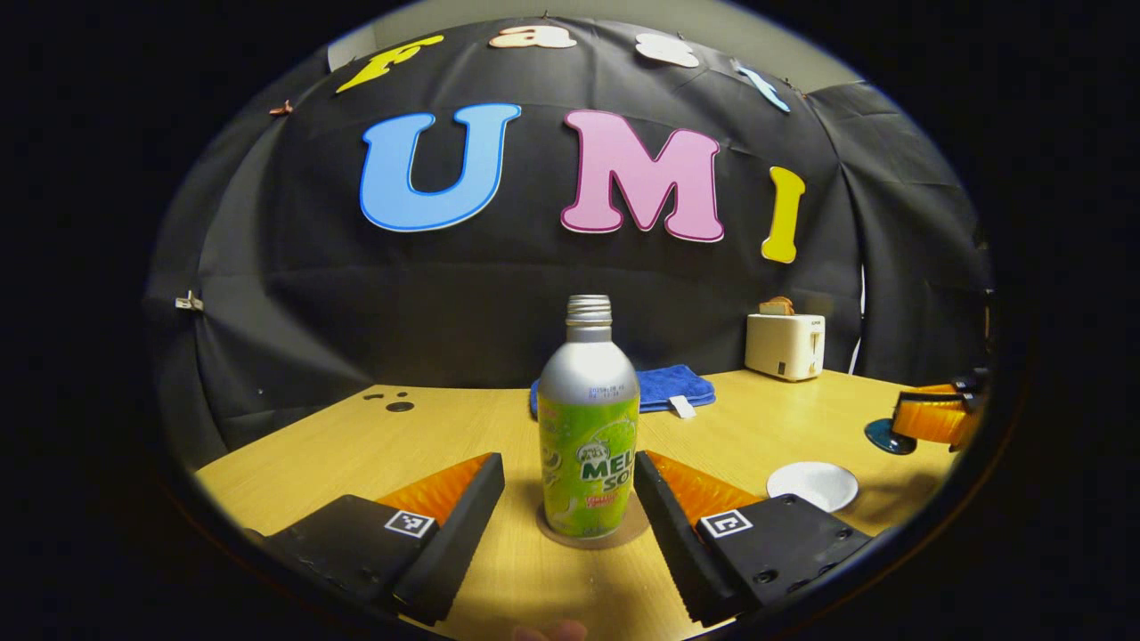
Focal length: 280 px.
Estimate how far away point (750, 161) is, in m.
0.484
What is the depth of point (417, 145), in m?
0.373
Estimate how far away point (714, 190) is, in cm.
49.1
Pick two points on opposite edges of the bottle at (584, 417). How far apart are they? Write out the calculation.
Physical span ~ 5.9 cm
Edges: (538, 417), (639, 417)
Span in the image = 639 - 538 = 101 px
